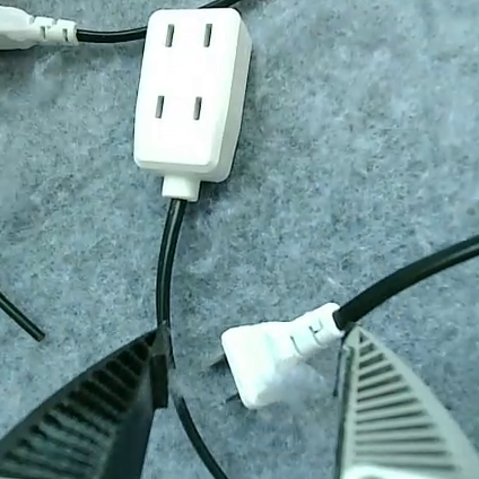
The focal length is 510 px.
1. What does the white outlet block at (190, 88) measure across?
about 3.6 cm
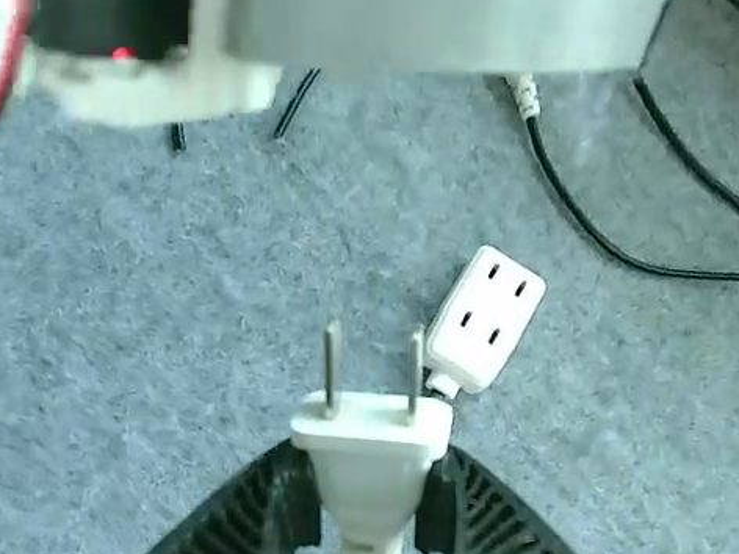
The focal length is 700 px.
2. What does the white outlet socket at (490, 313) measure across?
about 3.1 cm
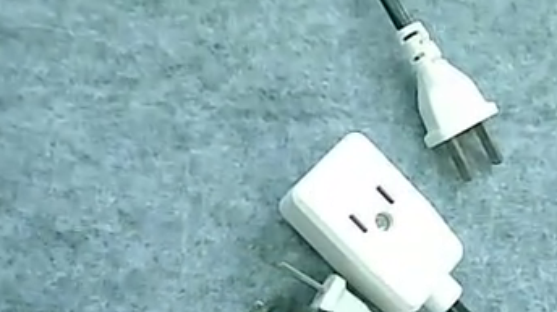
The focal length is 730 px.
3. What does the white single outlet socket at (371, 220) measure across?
about 3.2 cm
